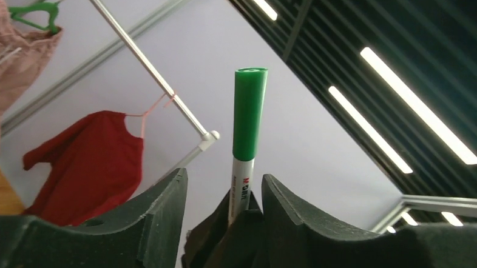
depth to the green marker at (250, 76) = 4 inches
the green marker at (250, 76) left-right relation to gripper = right
